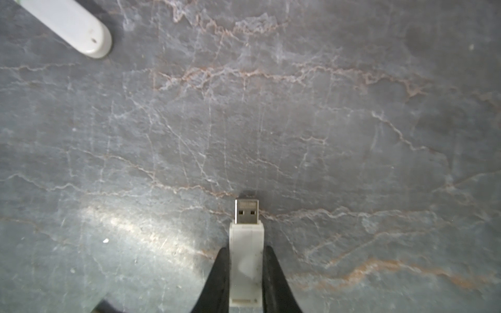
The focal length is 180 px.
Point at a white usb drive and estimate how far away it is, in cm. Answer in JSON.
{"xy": [246, 227], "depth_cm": 8.9}
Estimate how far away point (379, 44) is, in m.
0.089
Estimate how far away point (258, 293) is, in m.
0.090
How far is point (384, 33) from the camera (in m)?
0.089
